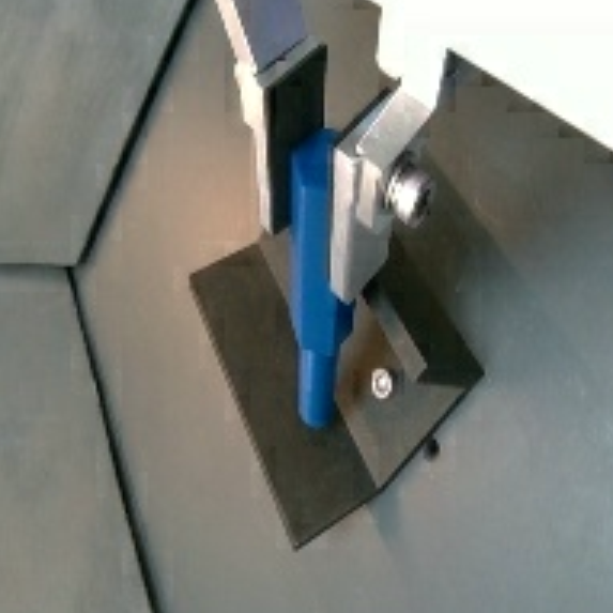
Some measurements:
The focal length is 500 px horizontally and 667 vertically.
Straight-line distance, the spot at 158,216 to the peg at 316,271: 22.6 cm.
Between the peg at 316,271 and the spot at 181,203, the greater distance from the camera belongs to the spot at 181,203.
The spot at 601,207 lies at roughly 17.5 cm from the camera.
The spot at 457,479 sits 19.8 cm from the camera.
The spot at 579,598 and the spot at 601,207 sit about 10.0 cm from each other.
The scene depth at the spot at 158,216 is 35.0 cm.
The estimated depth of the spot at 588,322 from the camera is 17.4 cm.
